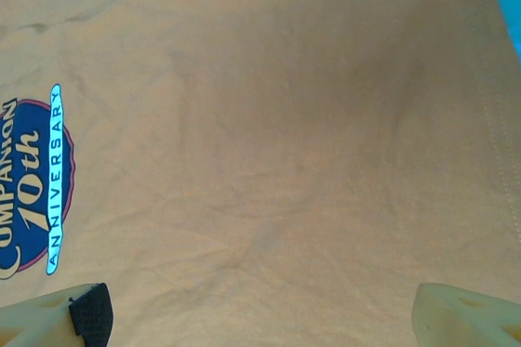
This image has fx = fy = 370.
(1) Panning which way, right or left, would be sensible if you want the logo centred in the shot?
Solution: left
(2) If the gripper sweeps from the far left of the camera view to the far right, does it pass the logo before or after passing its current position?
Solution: before
